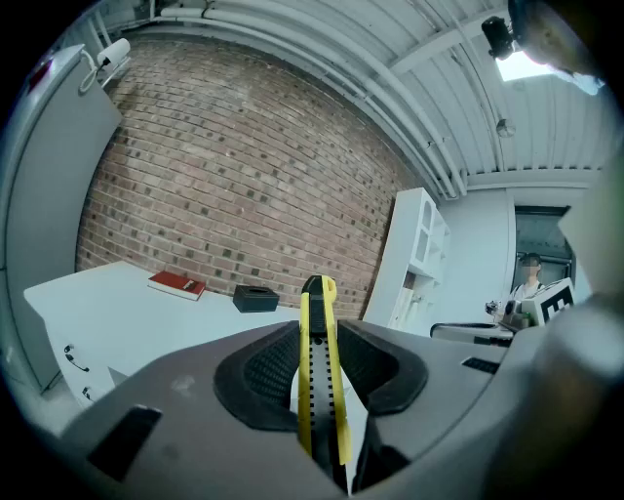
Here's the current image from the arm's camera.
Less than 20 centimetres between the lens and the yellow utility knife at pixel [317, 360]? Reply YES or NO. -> YES.
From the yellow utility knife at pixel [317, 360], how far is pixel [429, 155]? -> About 194.6 centimetres.
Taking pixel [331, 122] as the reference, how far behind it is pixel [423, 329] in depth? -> About 38.2 centimetres.
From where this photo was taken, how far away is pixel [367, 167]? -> About 109.2 centimetres.
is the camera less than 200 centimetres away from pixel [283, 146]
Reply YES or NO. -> YES.
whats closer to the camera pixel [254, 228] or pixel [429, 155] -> Pixel [254, 228].
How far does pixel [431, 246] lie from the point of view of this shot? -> About 125.6 centimetres.
